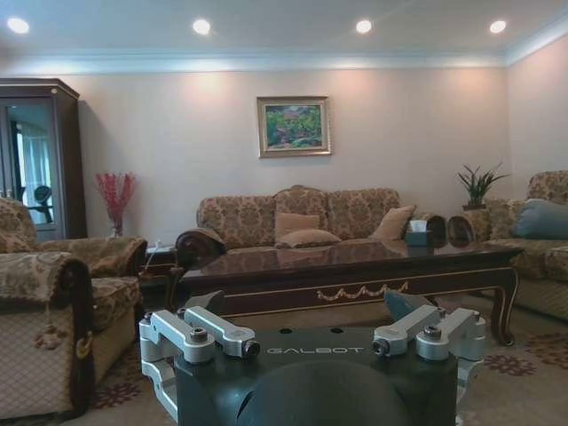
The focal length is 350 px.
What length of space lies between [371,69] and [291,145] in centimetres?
128.5

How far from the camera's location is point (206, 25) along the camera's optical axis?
321.6 centimetres

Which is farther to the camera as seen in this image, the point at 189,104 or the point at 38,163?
the point at 189,104

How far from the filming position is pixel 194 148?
3697 millimetres

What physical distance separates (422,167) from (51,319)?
3.784m

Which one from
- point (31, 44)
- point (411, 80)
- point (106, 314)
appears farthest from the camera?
point (411, 80)

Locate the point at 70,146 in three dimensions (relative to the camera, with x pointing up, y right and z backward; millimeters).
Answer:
(683, -2057, -3310)

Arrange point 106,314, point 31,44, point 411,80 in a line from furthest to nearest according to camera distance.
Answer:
point 411,80
point 31,44
point 106,314

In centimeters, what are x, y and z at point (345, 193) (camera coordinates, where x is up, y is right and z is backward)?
(25.2, 62.3, -363.2)

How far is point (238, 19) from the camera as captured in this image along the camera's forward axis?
3.168 meters

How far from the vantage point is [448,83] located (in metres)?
4.074

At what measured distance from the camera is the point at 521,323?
212.2 centimetres

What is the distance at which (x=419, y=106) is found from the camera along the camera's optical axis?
402.0cm

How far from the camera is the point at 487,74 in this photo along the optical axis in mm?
4149

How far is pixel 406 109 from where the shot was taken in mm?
3998

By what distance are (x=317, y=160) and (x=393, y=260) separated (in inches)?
92.31

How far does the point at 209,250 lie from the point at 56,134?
5.950 feet

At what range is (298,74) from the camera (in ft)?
12.606

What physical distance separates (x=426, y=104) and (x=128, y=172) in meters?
3.400

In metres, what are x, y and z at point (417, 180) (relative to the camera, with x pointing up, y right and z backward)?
(0.432, 1.512, -3.998)

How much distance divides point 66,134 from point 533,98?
15.963 ft

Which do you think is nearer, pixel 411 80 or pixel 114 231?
pixel 114 231
